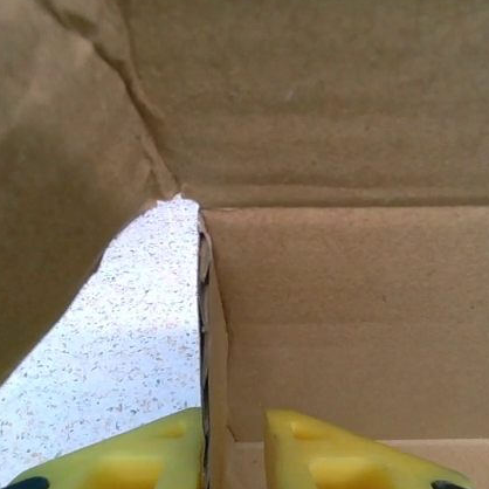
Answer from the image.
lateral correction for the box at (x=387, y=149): right
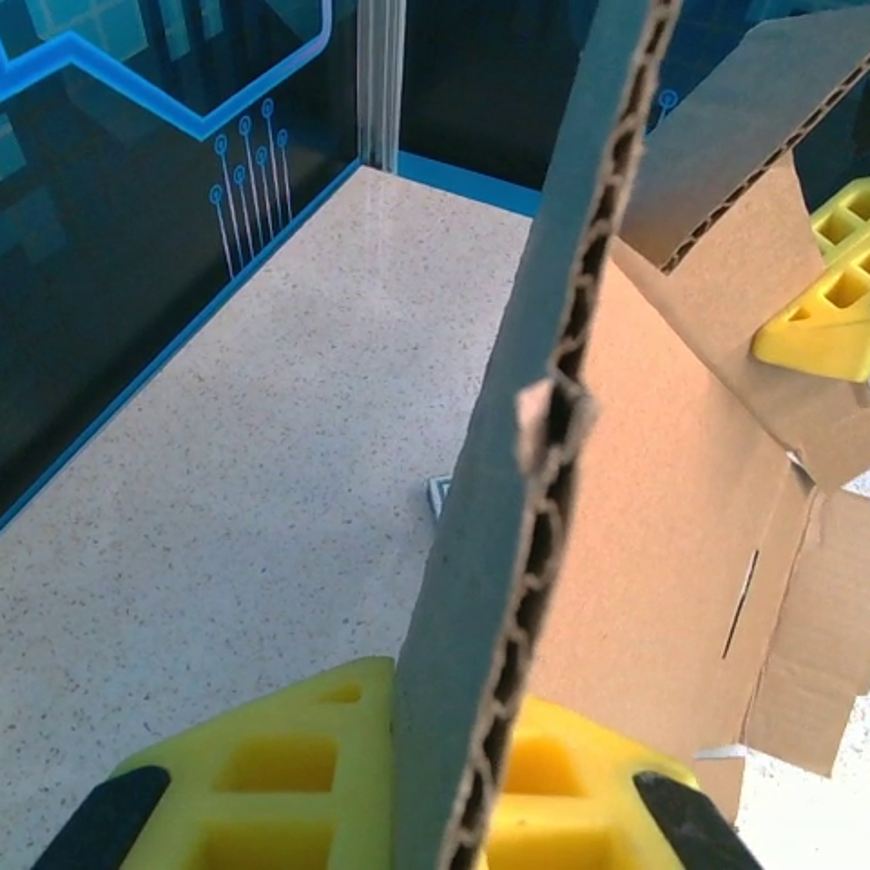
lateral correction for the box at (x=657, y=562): right
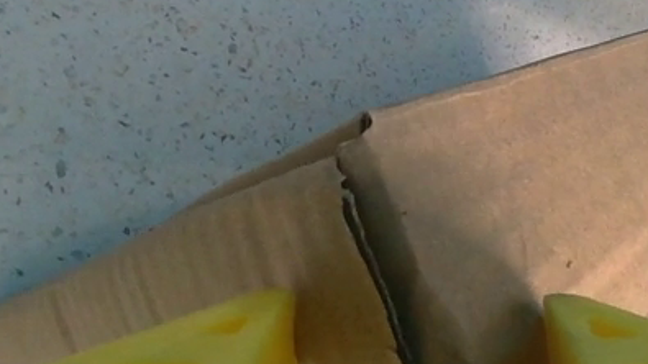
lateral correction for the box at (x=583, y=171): right
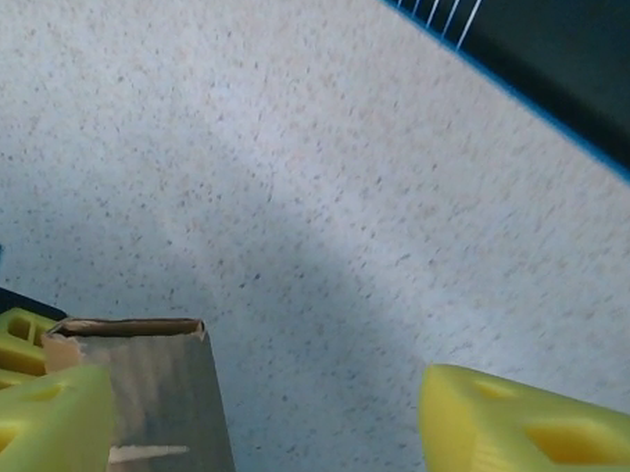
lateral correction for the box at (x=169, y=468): left
